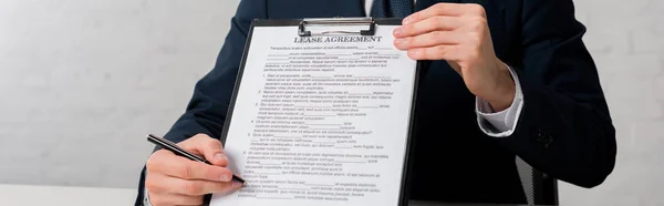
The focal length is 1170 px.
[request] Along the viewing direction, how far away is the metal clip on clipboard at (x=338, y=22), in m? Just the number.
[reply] 1.514
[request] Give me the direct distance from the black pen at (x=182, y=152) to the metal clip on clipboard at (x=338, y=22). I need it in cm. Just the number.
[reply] 26.1
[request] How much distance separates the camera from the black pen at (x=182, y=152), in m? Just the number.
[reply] 1.482
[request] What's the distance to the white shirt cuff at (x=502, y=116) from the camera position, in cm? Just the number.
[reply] 150.7
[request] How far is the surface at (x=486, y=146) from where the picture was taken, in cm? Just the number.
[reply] 178.9
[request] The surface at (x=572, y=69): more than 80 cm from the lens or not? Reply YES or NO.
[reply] YES
